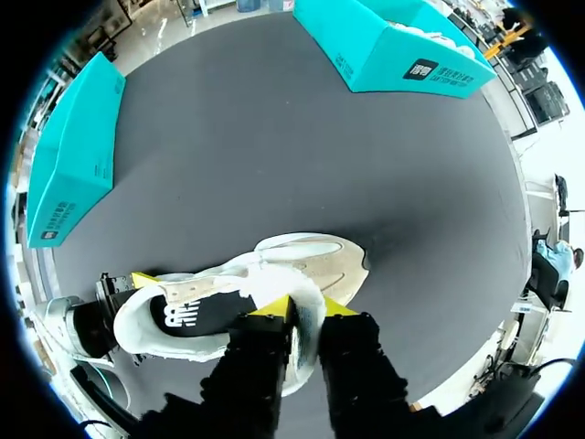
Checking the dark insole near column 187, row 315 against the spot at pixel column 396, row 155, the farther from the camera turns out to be the spot at pixel column 396, row 155.
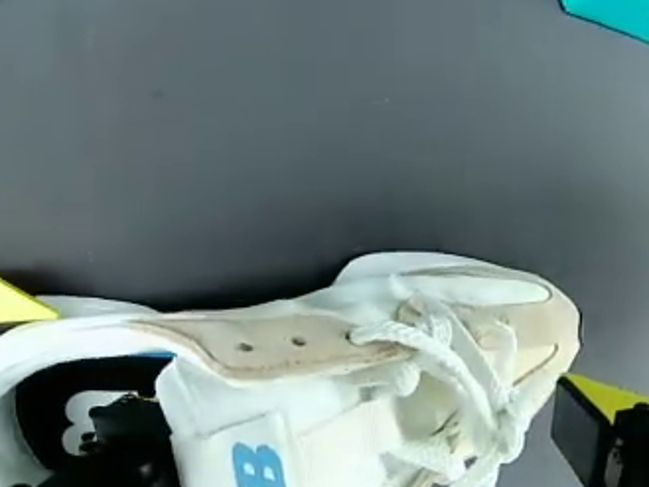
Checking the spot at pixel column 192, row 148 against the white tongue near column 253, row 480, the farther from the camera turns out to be the spot at pixel column 192, row 148.
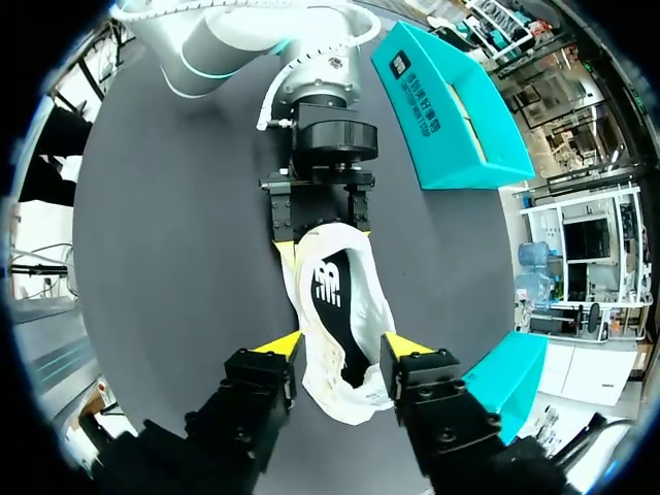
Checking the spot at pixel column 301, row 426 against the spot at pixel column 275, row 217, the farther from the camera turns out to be the spot at pixel column 301, row 426.
